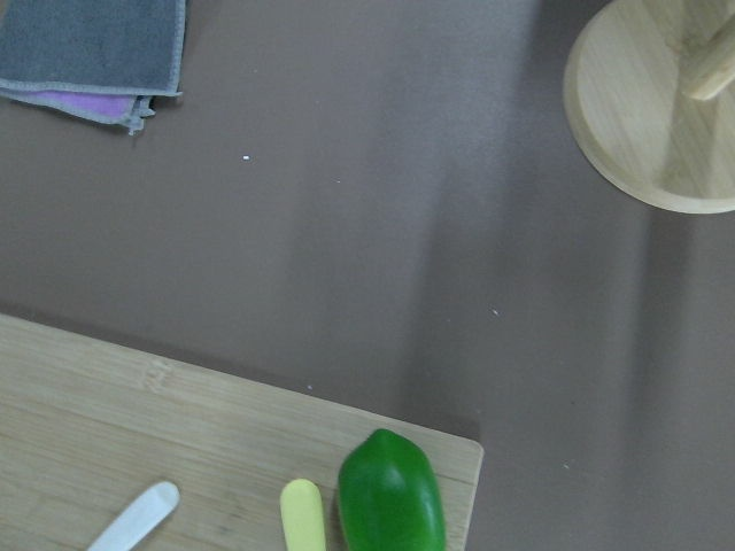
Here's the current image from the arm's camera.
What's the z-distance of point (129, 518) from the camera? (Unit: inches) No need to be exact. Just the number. 11
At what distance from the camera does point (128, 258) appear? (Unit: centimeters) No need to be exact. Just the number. 33
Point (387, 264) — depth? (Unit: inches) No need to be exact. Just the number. 13
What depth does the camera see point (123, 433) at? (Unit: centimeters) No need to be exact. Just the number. 30
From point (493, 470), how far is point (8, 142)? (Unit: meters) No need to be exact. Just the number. 0.37
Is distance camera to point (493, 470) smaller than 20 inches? Yep
